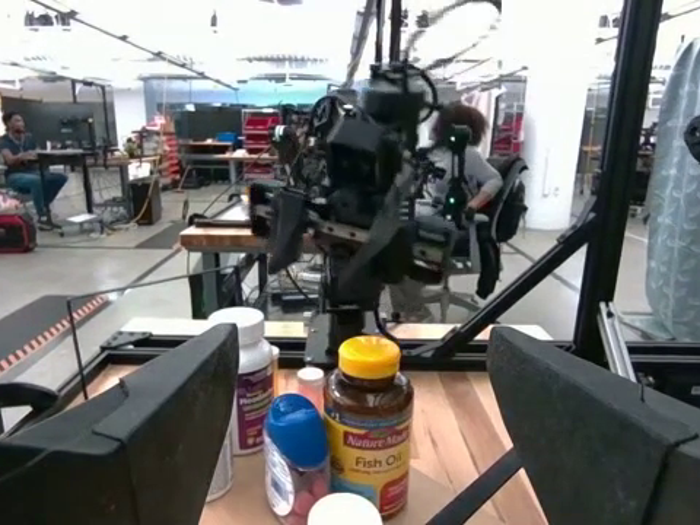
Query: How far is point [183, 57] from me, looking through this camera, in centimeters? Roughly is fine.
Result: approximately 488 centimeters
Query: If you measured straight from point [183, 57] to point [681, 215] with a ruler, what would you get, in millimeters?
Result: approximately 4626 millimeters
